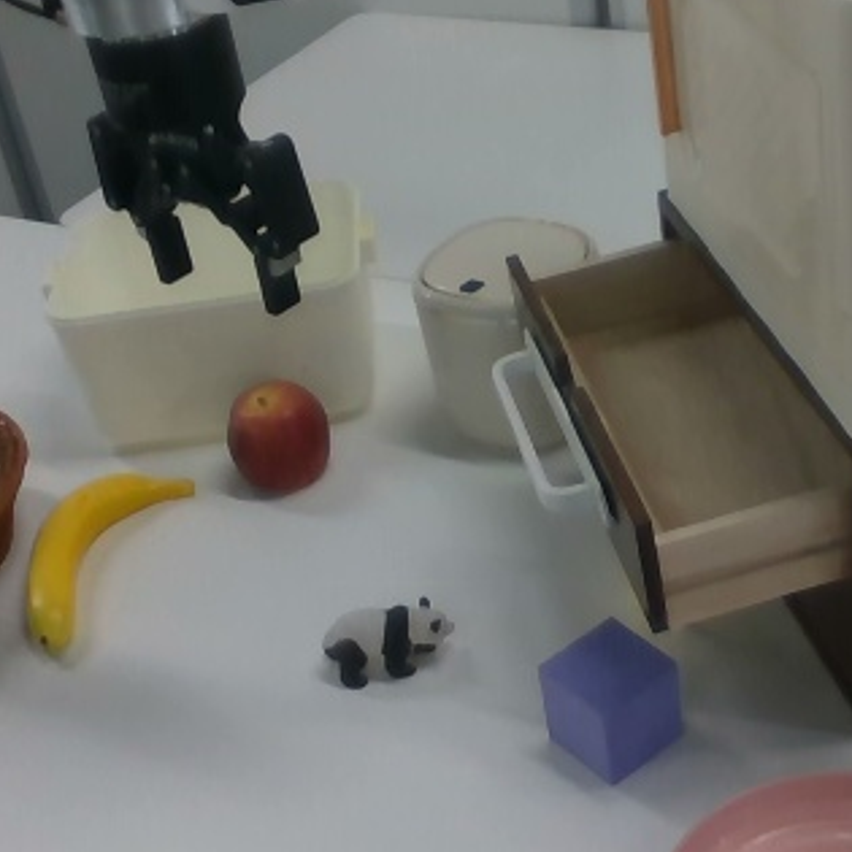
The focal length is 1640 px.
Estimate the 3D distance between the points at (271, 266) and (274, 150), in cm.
7.0
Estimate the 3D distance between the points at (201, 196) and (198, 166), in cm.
1.6
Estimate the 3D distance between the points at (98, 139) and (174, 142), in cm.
6.8
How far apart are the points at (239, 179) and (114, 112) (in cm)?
7.5
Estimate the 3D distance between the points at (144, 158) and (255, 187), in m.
0.079
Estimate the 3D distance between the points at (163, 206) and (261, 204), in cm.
11.3
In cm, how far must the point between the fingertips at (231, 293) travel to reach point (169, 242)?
5.1
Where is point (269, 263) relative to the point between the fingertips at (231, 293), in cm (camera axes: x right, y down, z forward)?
3.0, -1.3, -5.1
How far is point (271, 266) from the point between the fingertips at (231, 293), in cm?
6.1
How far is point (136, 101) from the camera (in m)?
0.850
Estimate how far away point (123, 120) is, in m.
0.862
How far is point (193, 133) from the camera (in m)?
0.874
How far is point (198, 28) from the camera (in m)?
0.872
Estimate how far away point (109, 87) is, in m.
0.856
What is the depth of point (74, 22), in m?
0.836
